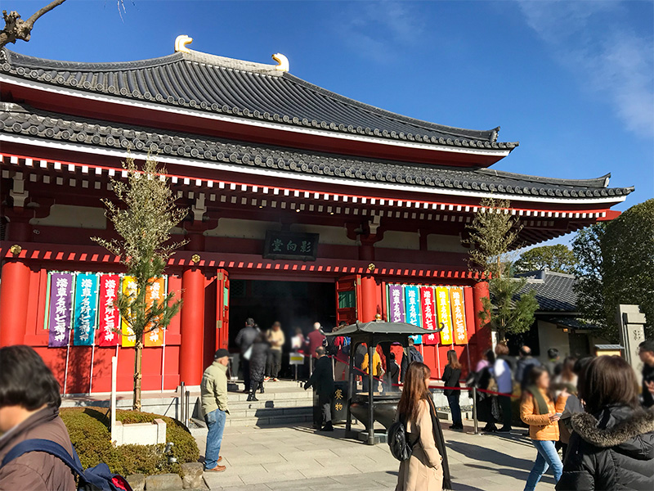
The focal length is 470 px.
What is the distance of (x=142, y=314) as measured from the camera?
8.71m

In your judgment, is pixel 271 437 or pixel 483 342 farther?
pixel 483 342

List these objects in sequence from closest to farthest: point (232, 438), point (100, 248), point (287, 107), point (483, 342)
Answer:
point (232, 438) → point (100, 248) → point (483, 342) → point (287, 107)

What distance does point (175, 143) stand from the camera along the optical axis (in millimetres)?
10938

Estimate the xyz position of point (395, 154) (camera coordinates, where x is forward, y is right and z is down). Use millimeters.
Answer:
(15789, 2273, -3035)

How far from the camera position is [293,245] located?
13.3 metres

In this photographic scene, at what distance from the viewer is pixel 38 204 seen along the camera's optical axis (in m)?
11.1

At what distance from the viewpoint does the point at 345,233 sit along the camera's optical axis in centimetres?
1418

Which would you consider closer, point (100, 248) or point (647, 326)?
point (100, 248)

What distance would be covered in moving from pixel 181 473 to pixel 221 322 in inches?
217

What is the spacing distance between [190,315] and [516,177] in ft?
38.2

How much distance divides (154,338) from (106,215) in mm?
3238

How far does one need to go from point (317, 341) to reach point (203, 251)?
3867 millimetres

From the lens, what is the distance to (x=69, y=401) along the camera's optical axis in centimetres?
1039

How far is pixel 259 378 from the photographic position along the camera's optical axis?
11758 millimetres

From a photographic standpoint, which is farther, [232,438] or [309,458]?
[232,438]

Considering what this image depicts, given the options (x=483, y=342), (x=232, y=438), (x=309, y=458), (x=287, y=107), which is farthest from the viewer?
(x=287, y=107)

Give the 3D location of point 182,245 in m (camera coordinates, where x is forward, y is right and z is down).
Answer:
(12.27, -3.73, 0.01)

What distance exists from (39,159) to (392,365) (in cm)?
939

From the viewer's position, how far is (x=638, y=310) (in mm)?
7047

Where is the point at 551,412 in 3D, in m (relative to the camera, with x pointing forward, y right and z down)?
(5.58, 2.64, 1.96)

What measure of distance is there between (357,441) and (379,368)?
7.21ft

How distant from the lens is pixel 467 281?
15344mm
